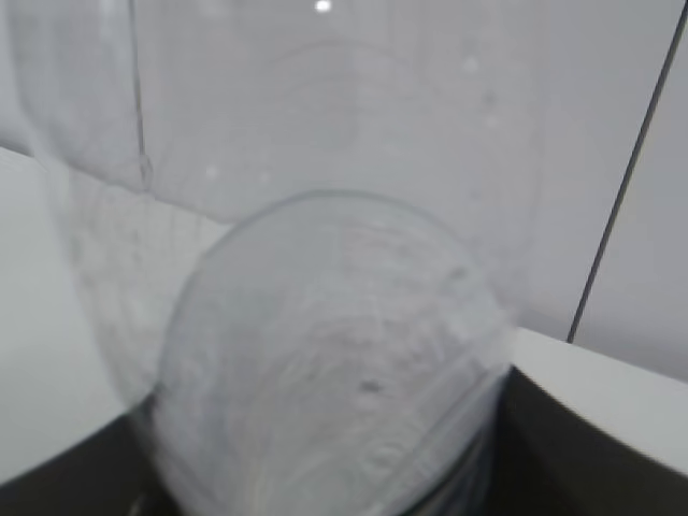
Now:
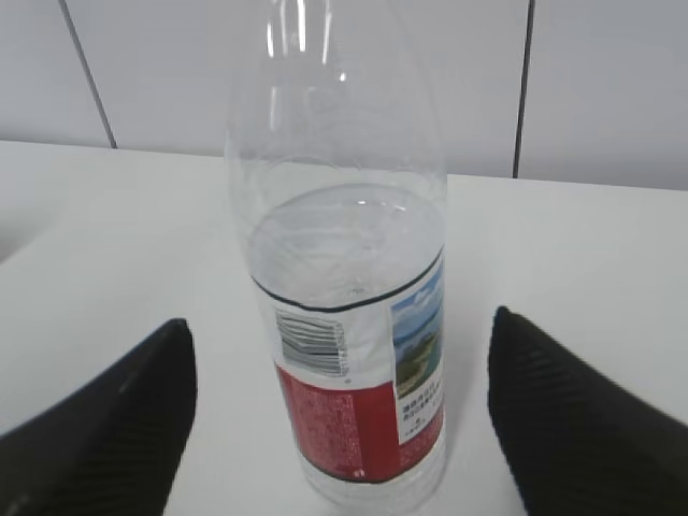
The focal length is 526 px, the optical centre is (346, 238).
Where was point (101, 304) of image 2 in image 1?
[60, 384]
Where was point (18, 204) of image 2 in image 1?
[18, 233]
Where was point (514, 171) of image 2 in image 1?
[569, 330]
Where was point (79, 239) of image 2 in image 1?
[65, 291]
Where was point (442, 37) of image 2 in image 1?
[519, 168]
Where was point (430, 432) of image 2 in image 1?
out of view
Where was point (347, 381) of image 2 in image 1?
out of view
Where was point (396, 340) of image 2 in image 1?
out of view
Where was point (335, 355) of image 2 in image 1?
out of view
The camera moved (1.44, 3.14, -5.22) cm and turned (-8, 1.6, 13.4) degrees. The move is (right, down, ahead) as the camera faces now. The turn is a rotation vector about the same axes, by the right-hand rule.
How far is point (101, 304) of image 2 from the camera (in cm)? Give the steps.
In image 1: (60, 384)
Lens distortion: small
Without the rotation = (60, 384) rotated by (8, -1.6, -13.4) degrees = (84, 371)
Disparity in y = 371 - 304 = 67 px
Pixels from centre = 371 - 238 = 133 px
Depth = (focal length * move down - pixels from centre * move ahead) / disparity = (526 * 3.14 - 133 * (-5.22)) / 67 = (1651.64 - (-694.26)) / 67 = 2345.9 / 67 = 35.0 cm
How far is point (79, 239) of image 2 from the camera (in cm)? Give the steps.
In image 1: (65, 291)
Lens distortion: small
Without the rotation = (65, 291) rotated by (8, -1.6, -13.4) degrees = (61, 284)
Disparity in y = 284 - 239 = 45 px
Pixels from centre = 284 - 238 = 46 px
Depth = (focal length * move down - pixels from centre * move ahead) / disparity = (526 * 3.14 - 46 * (-5.22)) / 45 = (1651.64 - (-240.12)) / 45 = 1891.76 / 45 = 42.0 cm
